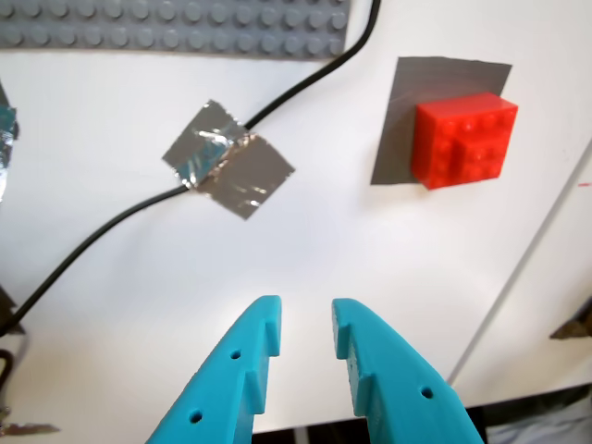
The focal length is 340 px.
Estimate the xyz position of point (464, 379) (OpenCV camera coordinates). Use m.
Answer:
(0.143, 0.108, 0.279)

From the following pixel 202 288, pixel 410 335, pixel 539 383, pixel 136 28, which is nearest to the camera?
pixel 136 28

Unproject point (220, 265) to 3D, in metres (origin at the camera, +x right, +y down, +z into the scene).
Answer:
(-0.031, 0.010, 0.168)

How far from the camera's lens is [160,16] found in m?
0.110

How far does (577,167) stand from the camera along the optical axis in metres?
0.167

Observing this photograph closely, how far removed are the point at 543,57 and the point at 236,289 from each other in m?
0.163

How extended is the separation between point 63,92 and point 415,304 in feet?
0.657

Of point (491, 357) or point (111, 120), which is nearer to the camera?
point (111, 120)

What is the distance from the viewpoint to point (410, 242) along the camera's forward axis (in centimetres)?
18.0

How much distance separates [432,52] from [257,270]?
11.6cm

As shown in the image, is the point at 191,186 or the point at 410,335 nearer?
the point at 191,186

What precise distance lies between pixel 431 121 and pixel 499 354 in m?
0.215

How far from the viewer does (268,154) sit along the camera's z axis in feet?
0.456

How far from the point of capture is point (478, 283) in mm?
208

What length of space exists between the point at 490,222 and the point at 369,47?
4.39 inches

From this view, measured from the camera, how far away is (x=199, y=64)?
0.121 meters

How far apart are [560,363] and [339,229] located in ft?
0.819

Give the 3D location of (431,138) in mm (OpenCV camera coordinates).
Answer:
(53, -38, 127)

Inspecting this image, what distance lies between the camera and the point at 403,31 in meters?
0.121

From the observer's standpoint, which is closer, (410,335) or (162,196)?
(162,196)

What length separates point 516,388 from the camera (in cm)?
29.6

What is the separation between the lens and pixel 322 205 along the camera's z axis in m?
0.157

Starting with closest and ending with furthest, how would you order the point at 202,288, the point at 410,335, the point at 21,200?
1. the point at 21,200
2. the point at 202,288
3. the point at 410,335
